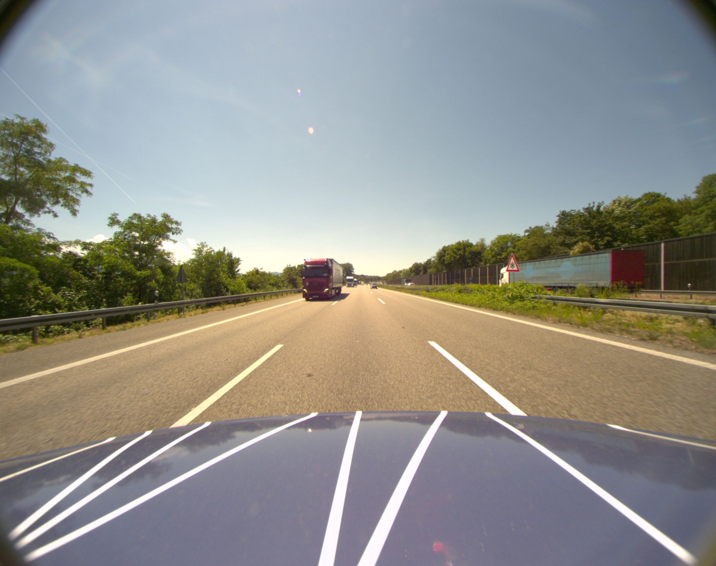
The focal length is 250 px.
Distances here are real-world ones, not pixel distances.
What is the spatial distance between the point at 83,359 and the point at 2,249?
10017mm

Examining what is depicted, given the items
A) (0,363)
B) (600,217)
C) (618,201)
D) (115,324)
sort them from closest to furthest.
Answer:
1. (0,363)
2. (115,324)
3. (600,217)
4. (618,201)

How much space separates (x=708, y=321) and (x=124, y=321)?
67.2 ft

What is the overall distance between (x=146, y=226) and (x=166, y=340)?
12.1 m

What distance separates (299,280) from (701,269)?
167 feet

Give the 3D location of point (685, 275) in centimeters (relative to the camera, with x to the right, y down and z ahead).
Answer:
(2837, -93, 2187)

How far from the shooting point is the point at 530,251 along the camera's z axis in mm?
42653

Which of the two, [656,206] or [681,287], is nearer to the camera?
[681,287]

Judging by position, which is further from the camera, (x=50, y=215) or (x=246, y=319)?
(x=50, y=215)

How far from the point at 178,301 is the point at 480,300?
1877 cm

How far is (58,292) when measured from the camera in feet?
35.1

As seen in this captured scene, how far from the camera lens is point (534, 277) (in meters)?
29.0

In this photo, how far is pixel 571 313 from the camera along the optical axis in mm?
9622

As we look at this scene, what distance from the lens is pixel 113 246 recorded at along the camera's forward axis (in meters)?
14.7

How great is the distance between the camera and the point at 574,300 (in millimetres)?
9969

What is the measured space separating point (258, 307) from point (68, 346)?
10.6 metres

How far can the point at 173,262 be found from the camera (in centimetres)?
1741

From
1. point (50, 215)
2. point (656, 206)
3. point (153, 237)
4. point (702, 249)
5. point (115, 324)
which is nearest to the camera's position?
point (115, 324)

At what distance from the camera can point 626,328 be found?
7.47 meters

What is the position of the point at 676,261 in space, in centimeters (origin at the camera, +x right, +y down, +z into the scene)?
(2277, -178, 1803)

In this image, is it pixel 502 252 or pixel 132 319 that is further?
pixel 502 252

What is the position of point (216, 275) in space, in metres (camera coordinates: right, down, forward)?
(-11.87, -0.89, 20.94)

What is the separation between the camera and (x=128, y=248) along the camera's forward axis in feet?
48.7
